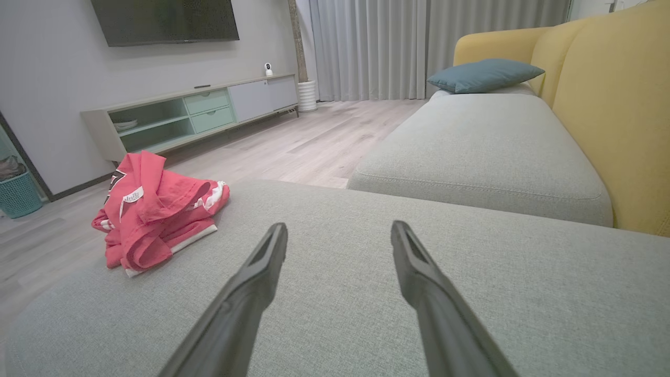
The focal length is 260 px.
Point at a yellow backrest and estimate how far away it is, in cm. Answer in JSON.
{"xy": [617, 105], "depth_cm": 54.9}
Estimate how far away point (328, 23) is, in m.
3.573
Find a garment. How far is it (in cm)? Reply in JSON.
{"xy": [157, 214], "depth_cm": 35.1}
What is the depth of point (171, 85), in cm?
224.1
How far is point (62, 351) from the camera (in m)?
0.268
